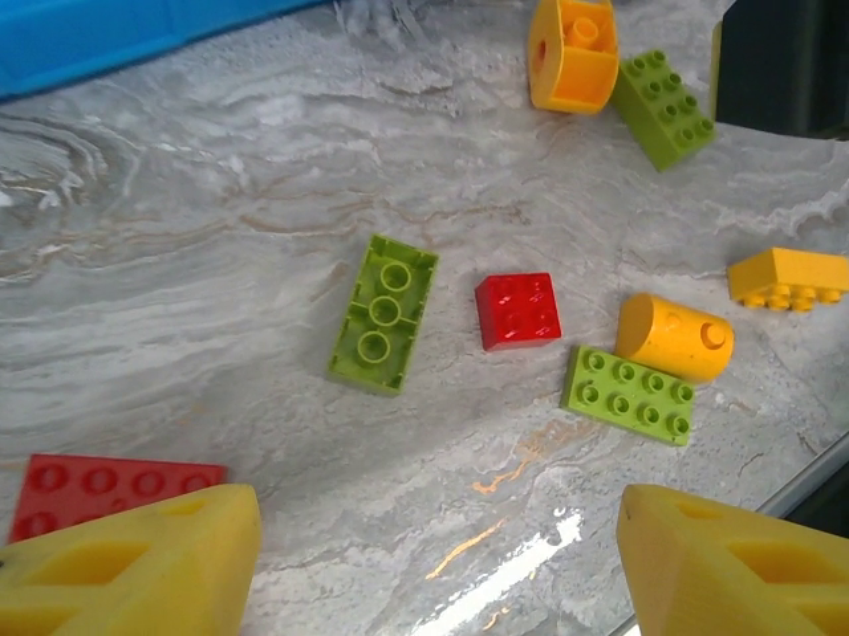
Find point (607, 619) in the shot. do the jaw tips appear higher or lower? The jaw tips are higher in the shot.
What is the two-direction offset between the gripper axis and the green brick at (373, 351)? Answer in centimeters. It's 2.7 centimeters left and 3.5 centimeters down in the gripper's frame.
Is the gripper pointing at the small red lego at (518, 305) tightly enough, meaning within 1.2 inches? no
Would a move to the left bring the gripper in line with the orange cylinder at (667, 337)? no
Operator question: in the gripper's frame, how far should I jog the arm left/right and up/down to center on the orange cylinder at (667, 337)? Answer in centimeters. Move 10.6 centimeters right and 3.8 centimeters down.
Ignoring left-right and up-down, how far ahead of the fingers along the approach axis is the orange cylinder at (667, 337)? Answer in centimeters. Still 14.3 centimeters.
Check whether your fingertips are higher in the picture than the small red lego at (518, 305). No.
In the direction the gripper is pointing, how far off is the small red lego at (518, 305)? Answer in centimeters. 14.7 centimeters in the pointing direction.
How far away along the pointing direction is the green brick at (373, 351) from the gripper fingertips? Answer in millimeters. About 122 millimeters along the axis.
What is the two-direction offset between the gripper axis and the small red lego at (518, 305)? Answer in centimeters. It's 3.6 centimeters right and 2.5 centimeters down.
